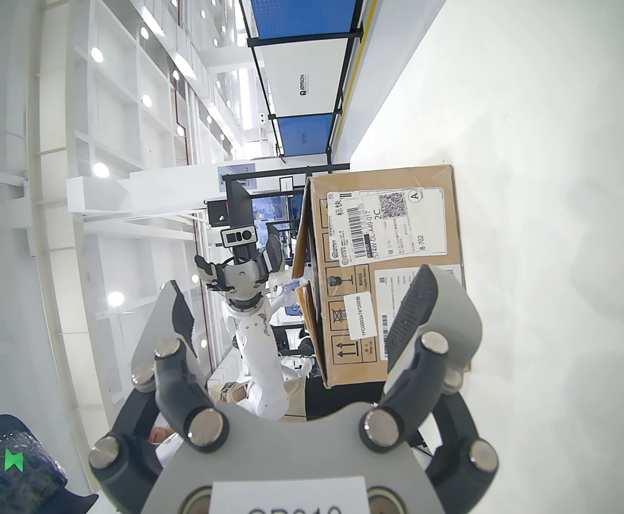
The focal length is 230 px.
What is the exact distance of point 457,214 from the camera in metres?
0.263

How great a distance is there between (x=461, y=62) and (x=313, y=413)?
1.179 m

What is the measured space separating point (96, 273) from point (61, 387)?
160.7 centimetres

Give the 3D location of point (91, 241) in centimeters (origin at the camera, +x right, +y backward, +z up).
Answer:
(-331.0, -356.5, 25.1)

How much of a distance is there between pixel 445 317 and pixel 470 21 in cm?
29.3

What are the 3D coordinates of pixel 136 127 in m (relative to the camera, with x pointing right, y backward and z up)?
(-3.231, -4.356, 2.482)

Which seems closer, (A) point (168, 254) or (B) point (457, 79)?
(B) point (457, 79)

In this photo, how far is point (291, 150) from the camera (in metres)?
4.645

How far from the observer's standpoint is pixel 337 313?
0.862 ft

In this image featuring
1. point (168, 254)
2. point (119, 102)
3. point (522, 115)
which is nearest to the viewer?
point (522, 115)

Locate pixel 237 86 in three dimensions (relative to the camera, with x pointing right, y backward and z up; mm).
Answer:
(-1760, -5963, 4445)

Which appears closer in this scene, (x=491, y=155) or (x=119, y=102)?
(x=491, y=155)

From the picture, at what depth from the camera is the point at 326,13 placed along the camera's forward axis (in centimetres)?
200.6

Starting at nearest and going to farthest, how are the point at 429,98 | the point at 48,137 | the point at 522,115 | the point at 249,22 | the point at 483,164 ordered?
1. the point at 522,115
2. the point at 483,164
3. the point at 429,98
4. the point at 249,22
5. the point at 48,137

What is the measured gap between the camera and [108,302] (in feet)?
12.308

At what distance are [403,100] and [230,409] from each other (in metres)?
0.451

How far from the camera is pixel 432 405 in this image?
6.5 centimetres

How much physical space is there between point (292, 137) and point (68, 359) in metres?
4.752

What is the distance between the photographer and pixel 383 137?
466mm

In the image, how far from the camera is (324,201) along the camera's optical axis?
262mm

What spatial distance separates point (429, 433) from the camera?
0.364 meters

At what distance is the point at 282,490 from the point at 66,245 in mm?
4397
